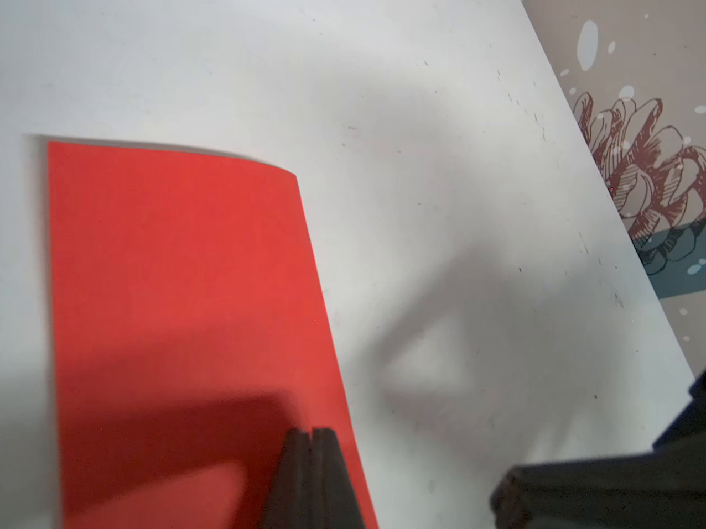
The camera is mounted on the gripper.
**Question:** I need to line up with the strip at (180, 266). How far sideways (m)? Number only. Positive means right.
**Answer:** -0.035

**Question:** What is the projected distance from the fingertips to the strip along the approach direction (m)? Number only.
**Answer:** 0.021

